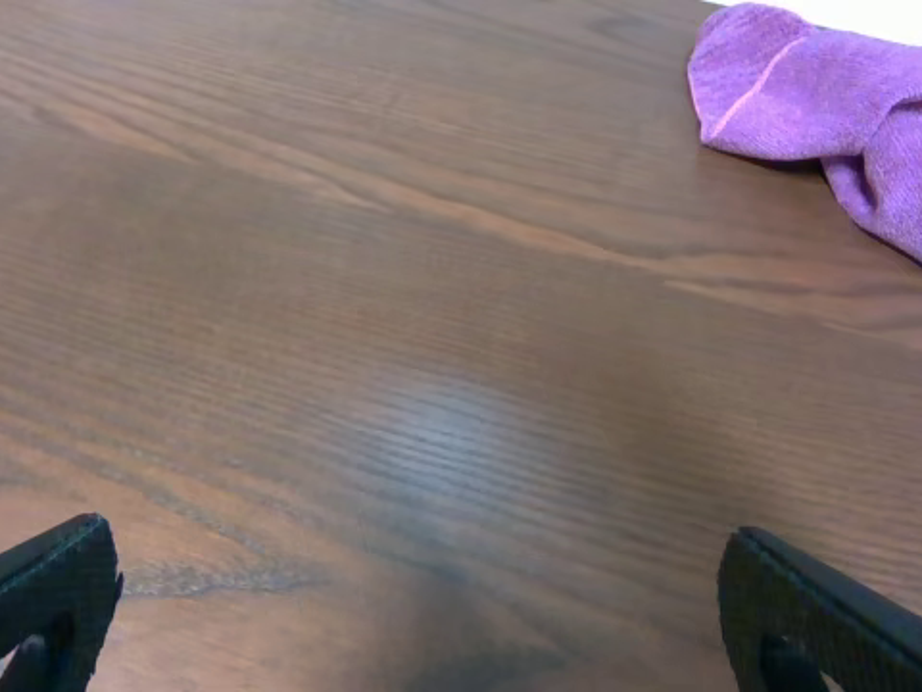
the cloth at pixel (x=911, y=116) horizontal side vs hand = right
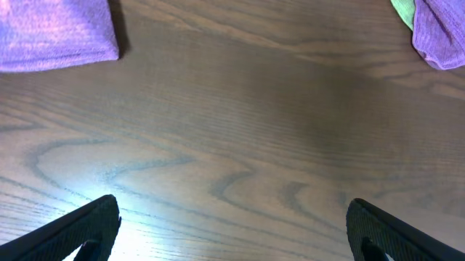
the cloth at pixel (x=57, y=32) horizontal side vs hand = left
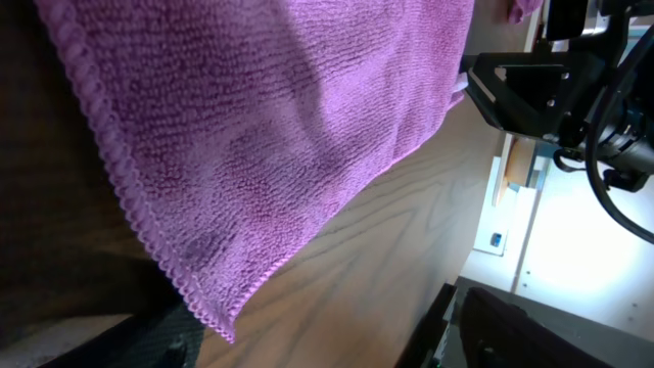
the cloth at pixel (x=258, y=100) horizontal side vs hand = left
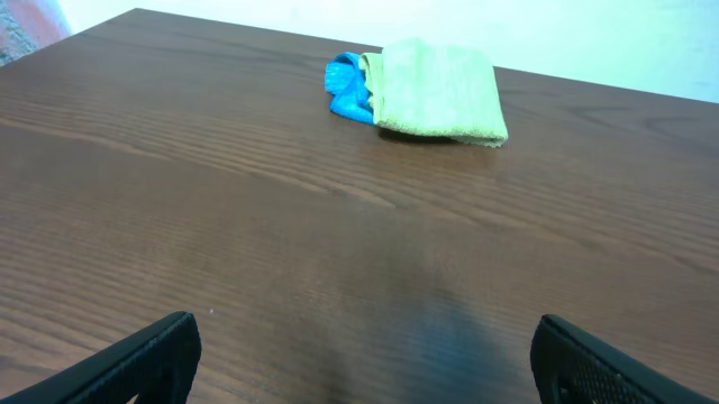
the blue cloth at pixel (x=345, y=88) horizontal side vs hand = left
